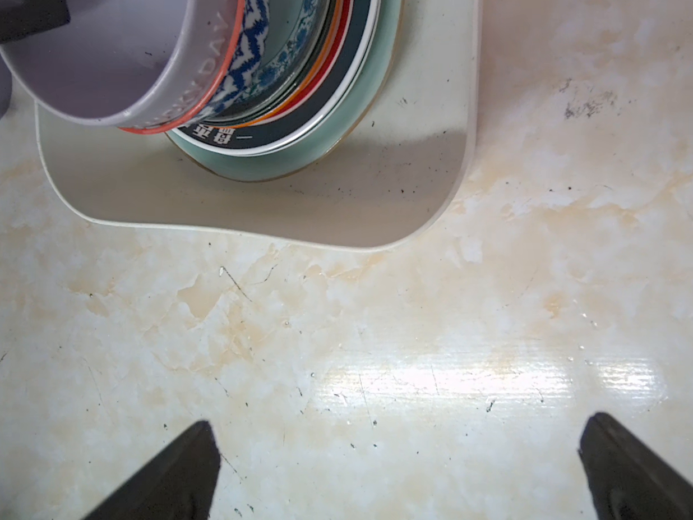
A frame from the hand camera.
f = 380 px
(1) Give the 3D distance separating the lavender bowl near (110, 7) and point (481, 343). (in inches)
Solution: 10.2 in
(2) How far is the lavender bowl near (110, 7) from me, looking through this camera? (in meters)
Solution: 0.192 m
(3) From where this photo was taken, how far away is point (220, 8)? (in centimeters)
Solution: 15.3 cm
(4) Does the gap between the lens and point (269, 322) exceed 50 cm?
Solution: No
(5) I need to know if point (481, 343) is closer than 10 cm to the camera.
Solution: No
